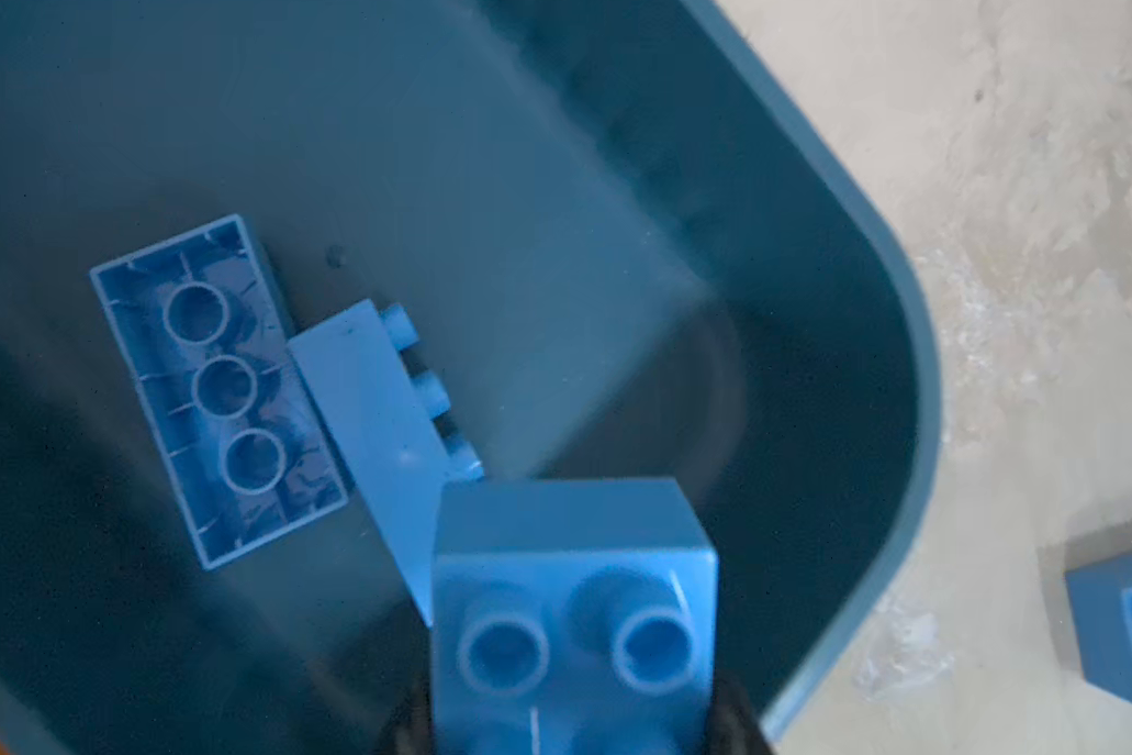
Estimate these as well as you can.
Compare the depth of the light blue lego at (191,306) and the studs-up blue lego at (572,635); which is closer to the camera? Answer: the studs-up blue lego
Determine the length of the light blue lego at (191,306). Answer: 65 mm
